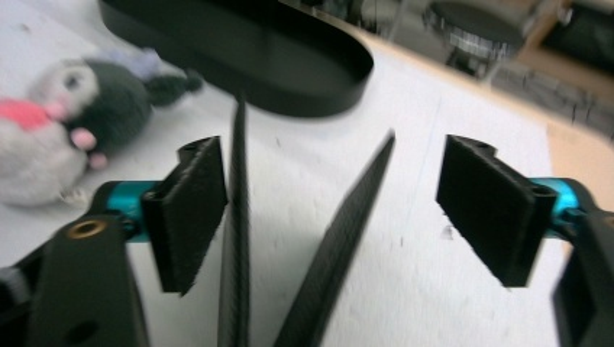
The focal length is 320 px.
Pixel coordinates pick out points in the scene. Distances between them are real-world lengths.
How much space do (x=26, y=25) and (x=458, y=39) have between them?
94.9 cm

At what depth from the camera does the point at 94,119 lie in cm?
17.5

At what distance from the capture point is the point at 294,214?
8.35 inches

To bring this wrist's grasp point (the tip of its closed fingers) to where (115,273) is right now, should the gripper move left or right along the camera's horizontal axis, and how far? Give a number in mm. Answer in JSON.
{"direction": "left", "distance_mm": 43}

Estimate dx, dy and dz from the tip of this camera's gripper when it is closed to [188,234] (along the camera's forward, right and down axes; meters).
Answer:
(-0.030, -0.040, 0.010)

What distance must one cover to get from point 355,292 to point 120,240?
0.491 ft

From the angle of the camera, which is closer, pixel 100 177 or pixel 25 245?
pixel 25 245

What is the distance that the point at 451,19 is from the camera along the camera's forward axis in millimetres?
886

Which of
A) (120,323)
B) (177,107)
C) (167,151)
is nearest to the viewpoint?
(120,323)

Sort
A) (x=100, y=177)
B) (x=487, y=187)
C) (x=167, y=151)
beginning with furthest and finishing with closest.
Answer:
(x=167, y=151), (x=100, y=177), (x=487, y=187)

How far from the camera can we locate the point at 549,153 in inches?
12.86

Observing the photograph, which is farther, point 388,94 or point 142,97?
point 388,94

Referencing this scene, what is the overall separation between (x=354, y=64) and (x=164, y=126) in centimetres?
20.4

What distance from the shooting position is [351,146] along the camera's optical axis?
26.9cm

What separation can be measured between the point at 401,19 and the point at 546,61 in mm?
1163

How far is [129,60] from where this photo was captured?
0.21 meters

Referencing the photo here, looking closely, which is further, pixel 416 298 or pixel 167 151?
pixel 167 151

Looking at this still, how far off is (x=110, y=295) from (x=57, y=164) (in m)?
0.15

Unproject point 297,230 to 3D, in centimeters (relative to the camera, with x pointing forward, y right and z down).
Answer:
(20.4, -0.6, 3.7)

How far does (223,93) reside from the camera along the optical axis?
27.8 centimetres

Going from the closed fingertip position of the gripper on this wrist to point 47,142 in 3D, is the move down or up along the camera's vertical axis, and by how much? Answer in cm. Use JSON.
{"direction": "up", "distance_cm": 2.2}

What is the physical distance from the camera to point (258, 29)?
0.36 meters

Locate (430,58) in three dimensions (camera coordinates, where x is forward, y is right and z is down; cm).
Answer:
(192.8, 76.4, -70.6)

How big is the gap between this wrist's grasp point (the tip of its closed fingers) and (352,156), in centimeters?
15.3

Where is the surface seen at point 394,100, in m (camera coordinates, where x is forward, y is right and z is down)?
(0.334, 0.093, -0.077)

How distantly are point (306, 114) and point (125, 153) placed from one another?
14.2 centimetres

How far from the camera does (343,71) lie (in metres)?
0.34
